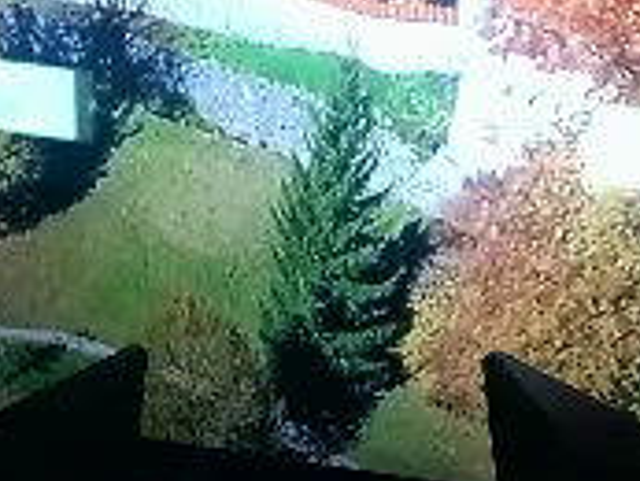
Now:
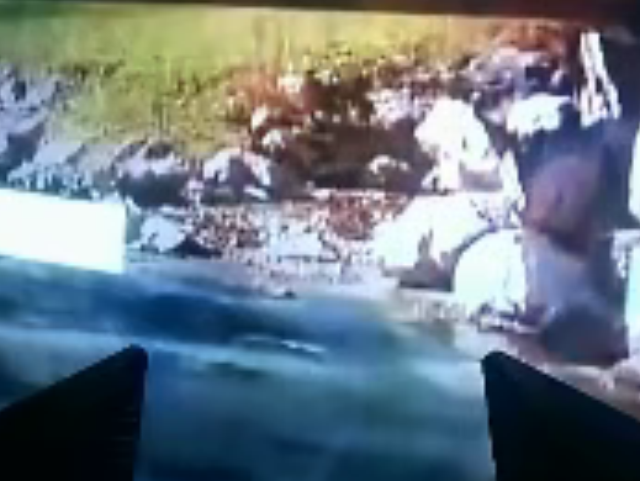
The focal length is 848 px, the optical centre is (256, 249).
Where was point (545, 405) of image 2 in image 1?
on the gripper
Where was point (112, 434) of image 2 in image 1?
on the gripper
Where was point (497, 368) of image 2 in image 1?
on the gripper
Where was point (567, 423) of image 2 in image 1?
on the gripper
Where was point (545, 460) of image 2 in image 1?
on the gripper
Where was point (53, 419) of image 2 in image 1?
on the gripper
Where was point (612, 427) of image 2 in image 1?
on the gripper
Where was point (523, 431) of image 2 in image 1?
on the gripper
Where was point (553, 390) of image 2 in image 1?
on the gripper
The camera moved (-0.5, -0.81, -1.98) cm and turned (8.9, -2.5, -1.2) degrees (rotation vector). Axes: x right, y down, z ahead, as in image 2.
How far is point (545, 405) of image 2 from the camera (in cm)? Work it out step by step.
Same point in image 1: it moves with the camera, so can't triangulate
Estimated depth ≈ 13.6 cm
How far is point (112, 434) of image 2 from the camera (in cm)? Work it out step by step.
Same point in image 1: it moves with the camera, so can't triangulate
Estimated depth ≈ 14.5 cm
